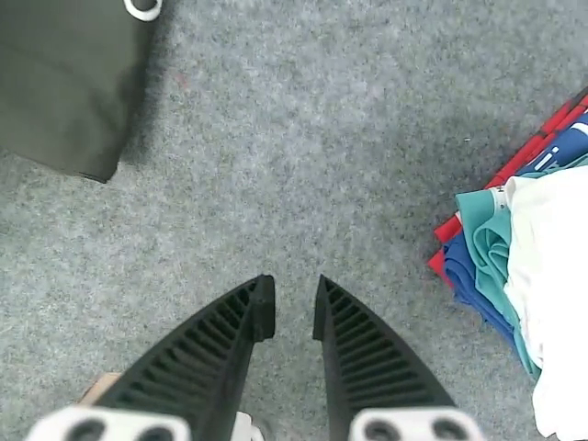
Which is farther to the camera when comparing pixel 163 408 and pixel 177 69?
pixel 177 69

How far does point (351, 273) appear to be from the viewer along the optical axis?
0.879ft

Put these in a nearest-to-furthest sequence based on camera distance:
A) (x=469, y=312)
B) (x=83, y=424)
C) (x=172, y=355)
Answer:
(x=83, y=424) → (x=172, y=355) → (x=469, y=312)

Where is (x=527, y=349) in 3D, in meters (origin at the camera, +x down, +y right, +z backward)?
(0.068, 0.119, -0.220)

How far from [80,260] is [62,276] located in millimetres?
14

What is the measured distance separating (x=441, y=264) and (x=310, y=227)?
8.6cm

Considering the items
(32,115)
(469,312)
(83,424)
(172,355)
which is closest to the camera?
(83,424)

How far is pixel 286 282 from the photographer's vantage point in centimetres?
26.3

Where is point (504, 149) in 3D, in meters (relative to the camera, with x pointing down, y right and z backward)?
(-0.046, 0.130, -0.267)

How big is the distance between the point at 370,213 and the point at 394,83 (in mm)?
82

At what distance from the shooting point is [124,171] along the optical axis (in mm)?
248

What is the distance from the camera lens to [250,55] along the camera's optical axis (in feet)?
0.81

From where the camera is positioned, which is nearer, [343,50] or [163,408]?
[163,408]

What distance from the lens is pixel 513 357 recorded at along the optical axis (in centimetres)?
28.6

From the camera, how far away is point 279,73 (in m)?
0.25

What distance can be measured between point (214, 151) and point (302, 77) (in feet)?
0.23

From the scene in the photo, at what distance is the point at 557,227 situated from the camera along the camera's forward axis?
0.662 ft

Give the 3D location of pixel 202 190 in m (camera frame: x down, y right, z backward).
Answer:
(-0.019, -0.061, -0.253)

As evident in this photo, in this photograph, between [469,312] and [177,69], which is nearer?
[177,69]

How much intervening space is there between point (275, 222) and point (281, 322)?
6.3 cm

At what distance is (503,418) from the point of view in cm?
29.0

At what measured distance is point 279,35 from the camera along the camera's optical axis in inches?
9.74
